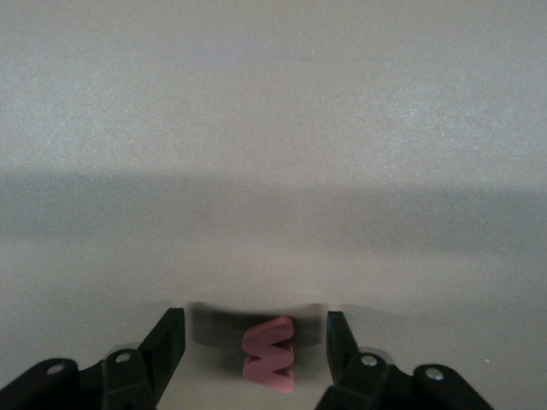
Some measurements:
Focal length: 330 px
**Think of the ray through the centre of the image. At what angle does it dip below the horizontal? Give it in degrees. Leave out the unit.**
84

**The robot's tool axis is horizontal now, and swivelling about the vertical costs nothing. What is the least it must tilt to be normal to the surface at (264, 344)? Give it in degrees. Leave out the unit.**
89

